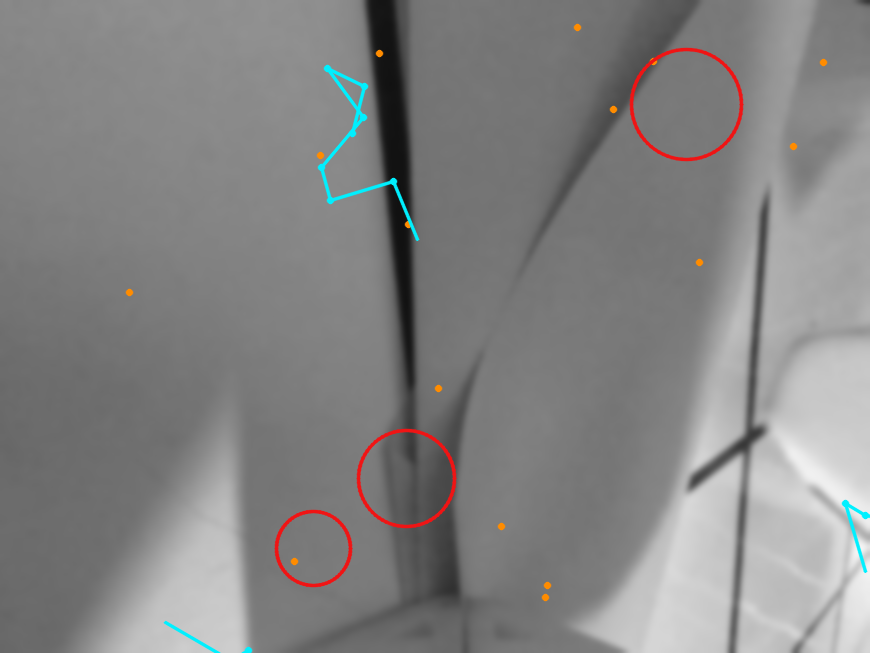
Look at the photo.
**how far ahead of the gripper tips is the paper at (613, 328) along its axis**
1.2 in

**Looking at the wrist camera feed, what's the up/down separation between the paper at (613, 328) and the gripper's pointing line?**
1.4 in up

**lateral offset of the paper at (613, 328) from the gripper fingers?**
1.0 in to the right

